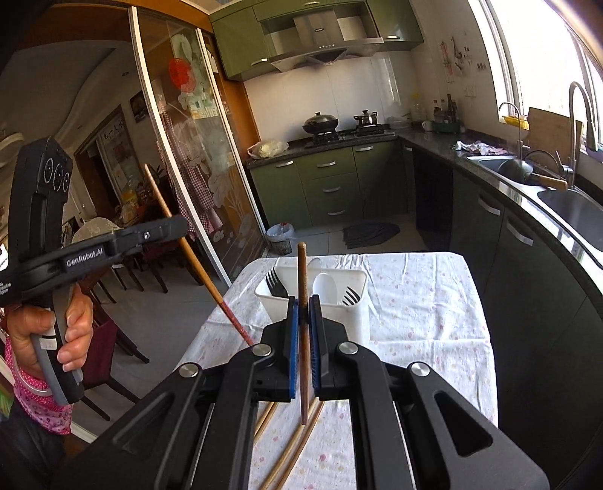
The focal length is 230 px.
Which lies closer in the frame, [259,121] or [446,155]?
[446,155]

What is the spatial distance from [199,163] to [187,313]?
1.152 m

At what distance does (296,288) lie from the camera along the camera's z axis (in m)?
0.339

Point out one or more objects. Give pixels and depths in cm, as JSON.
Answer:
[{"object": "white spoon", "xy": [325, 288], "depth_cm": 30.9}]

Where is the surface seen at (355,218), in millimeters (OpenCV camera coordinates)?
(503, -277, 2025)

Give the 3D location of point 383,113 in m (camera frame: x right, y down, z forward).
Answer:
(0.826, -1.343, 1.911)

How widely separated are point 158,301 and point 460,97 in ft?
10.393

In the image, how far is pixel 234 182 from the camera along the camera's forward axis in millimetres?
1696

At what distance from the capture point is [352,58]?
5.357ft

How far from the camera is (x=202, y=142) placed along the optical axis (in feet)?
4.242

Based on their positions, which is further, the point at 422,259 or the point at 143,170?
the point at 143,170

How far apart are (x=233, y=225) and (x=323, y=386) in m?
1.611

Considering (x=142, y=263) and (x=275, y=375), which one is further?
(x=142, y=263)

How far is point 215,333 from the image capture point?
0.471 m

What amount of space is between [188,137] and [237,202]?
649 millimetres

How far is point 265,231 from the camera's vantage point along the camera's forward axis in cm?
211.7

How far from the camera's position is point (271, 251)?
2.114 meters

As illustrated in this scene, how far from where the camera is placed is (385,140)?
5.213 feet
